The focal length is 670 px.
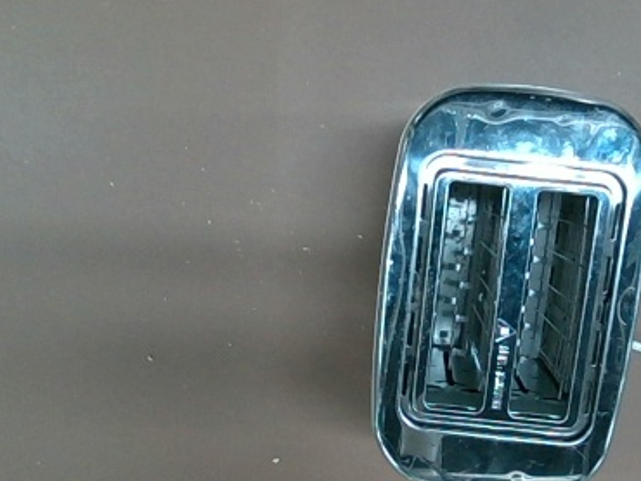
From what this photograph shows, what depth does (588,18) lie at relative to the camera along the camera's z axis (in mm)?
535

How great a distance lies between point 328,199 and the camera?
58.0 centimetres

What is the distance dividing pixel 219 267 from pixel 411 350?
24.7 cm

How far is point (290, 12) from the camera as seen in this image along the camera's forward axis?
57.2 cm

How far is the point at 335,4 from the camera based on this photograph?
566 mm

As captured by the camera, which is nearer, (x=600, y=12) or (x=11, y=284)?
(x=600, y=12)

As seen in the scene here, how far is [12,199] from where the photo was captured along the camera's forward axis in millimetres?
618

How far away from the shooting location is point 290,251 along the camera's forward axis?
58.9 cm

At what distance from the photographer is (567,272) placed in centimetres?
44.4

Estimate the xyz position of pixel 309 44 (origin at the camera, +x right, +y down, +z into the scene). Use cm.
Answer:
(-0.8, -16.2, 57.2)

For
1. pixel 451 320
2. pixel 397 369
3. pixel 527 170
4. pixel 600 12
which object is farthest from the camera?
pixel 600 12

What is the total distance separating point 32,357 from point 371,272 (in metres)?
0.32

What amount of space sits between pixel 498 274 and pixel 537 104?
0.329ft

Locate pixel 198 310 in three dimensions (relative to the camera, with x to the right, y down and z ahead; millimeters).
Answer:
(-106, 63, 604)

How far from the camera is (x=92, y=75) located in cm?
60.1

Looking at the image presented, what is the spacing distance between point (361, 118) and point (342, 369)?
0.22 meters

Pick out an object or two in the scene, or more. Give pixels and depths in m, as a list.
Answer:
- chrome two-slot toaster (513, 305): 0.387 m

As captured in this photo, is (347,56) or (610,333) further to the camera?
(347,56)
